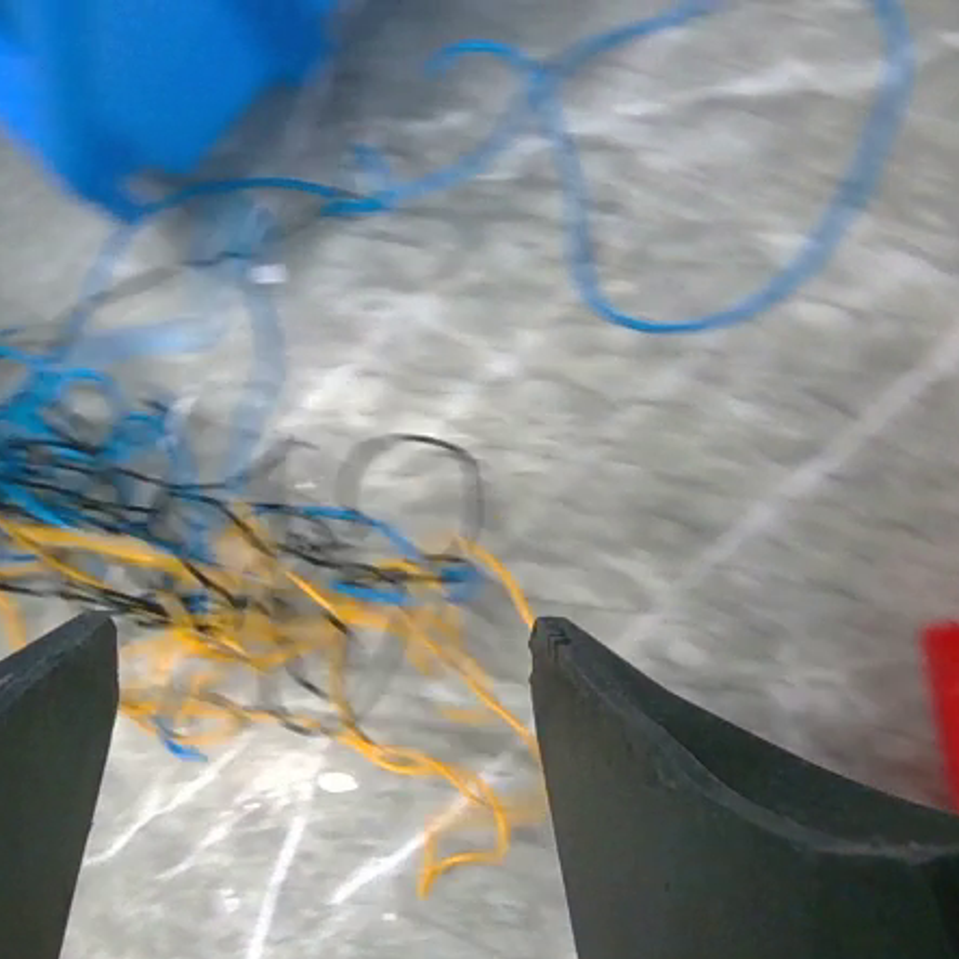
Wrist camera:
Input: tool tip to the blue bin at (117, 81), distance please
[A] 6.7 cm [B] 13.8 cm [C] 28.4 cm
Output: [B] 13.8 cm
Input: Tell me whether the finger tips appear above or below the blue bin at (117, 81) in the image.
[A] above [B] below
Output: [B] below
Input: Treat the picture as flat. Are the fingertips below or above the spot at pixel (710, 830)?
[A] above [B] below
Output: [A] above
